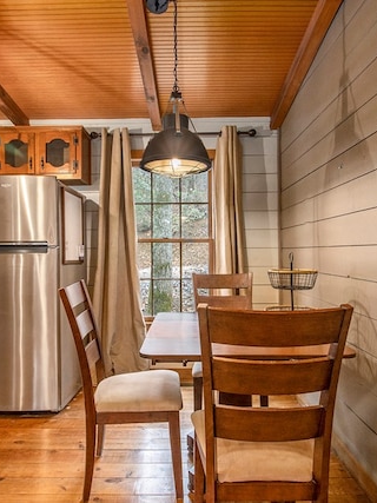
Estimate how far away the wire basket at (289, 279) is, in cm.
219.4
